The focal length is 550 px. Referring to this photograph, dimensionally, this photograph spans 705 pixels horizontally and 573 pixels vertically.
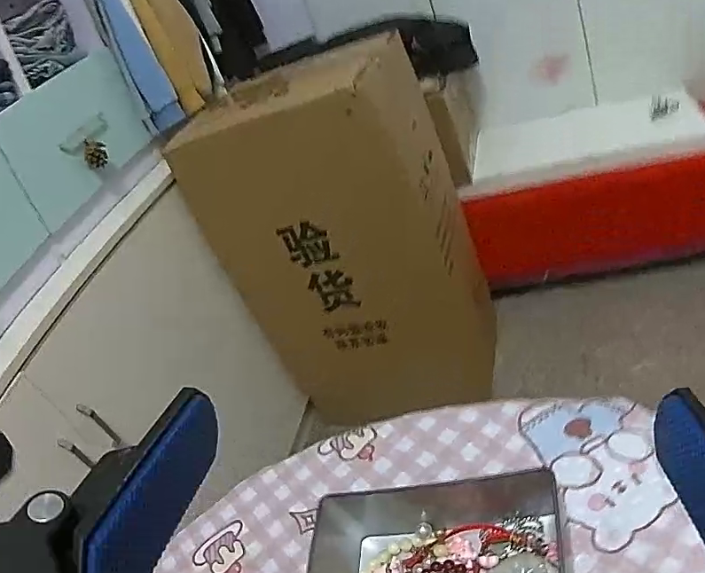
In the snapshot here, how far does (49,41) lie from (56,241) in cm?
42.7

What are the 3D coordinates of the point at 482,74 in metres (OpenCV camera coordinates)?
(0.356, -0.594, 1.423)

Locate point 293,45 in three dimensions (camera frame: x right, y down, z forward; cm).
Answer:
(-18.0, -65.6, 140.8)

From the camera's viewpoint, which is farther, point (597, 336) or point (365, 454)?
point (597, 336)

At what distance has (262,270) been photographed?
1.12 metres

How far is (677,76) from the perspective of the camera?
125.1cm

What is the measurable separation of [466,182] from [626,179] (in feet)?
1.29

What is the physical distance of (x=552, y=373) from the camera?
49.53 inches

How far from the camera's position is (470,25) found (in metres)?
1.34

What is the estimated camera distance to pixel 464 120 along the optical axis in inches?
53.48

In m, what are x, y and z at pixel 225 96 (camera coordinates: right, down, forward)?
(-0.296, -0.419, 1.164)

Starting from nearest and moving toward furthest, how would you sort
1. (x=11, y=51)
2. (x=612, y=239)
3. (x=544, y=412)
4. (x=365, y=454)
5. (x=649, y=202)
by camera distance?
(x=544, y=412)
(x=365, y=454)
(x=11, y=51)
(x=649, y=202)
(x=612, y=239)

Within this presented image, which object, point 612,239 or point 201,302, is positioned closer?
point 201,302

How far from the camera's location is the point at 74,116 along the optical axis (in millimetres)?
933

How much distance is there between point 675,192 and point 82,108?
132.5cm

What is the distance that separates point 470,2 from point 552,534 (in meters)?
1.36

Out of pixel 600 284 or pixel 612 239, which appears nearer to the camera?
pixel 612 239

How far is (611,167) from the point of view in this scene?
3.875 feet

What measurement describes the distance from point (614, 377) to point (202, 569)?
1.07m

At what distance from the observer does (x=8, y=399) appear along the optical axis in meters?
0.67

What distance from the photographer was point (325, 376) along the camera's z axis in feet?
4.25

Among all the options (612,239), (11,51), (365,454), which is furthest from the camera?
(612,239)

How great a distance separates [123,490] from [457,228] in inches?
45.23
